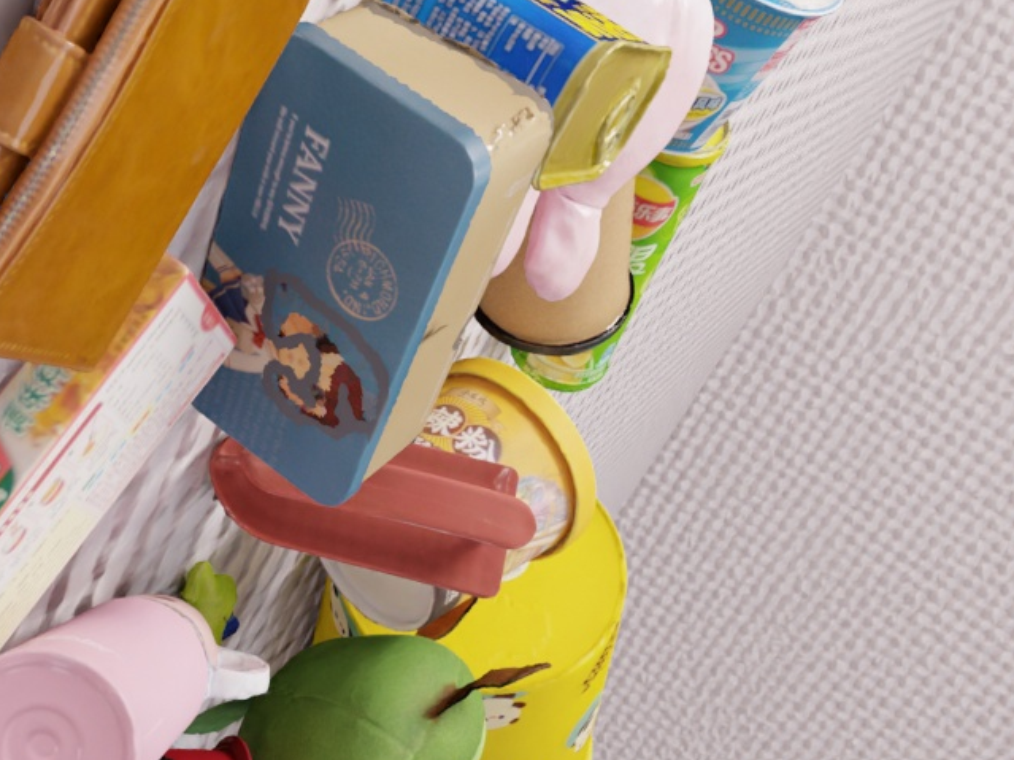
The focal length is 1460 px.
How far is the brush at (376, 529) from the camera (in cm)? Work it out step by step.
Opposite edges: (209, 461), (531, 540)
Actual size parallel to the image plane ≈ 14.8 cm
Apparent size = √((531 - 209)² + (540 - 461)²) = 332 px
Depth = focal length · actual size / apparent size = 1460 · 14.8 / 332 = 65.1 cm
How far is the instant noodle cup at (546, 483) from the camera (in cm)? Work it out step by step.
Opposite edges: (548, 391), (390, 630)
Actual size parallel to the image plane ≈ 15.1 cm
Apparent size = √((548 - 390)² + (630 - 391)²) = 287 px
Depth = focal length · actual size / apparent size = 1460 · 15.1 / 287 = 76.8 cm
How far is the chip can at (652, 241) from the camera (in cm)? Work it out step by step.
Opposite edges: (731, 124), (542, 386)
Actual size parallel to the image plane ≈ 20.7 cm
Apparent size = √((731 - 542)² + (386 - 124)²) = 323 px
Depth = focal length · actual size / apparent size = 1460 · 20.7 / 323 = 93.6 cm
